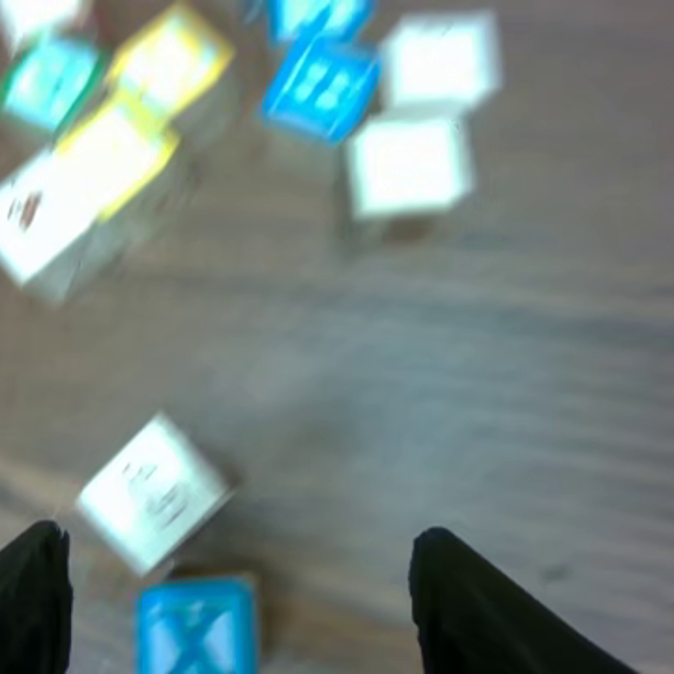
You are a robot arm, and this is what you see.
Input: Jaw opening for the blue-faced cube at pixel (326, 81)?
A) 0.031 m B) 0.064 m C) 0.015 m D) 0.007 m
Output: A)
